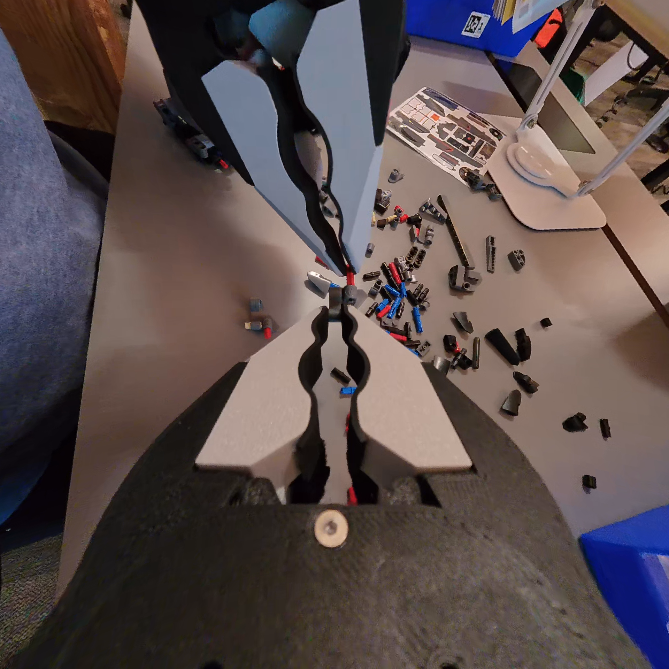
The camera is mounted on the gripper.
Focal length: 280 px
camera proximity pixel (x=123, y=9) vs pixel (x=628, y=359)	pixel (x=628, y=359)
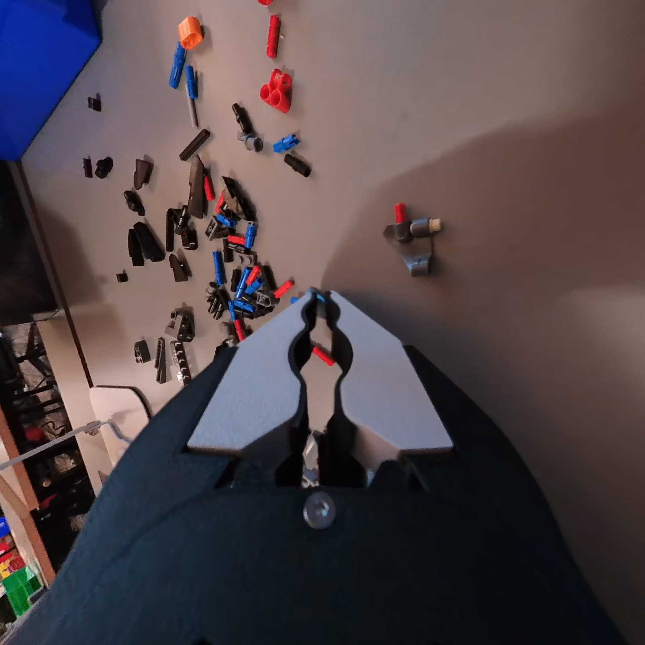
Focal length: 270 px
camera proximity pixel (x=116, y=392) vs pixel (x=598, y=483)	pixel (x=598, y=483)
